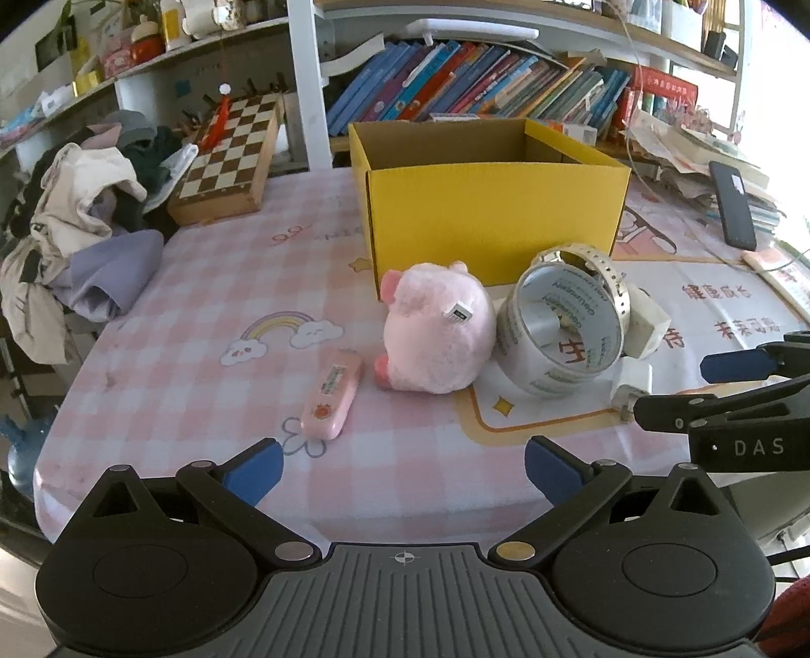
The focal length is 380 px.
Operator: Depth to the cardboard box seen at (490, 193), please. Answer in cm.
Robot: Roughly 27.0 centimetres.
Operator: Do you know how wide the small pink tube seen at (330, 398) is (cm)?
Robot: Maybe 2.6 centimetres.
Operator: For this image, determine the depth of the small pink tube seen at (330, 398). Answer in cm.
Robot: Somewhere near 22.8 centimetres.
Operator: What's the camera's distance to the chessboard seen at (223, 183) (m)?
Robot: Looks like 0.456 metres.
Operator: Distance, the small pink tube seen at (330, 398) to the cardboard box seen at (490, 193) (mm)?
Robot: It's about 192 millimetres.
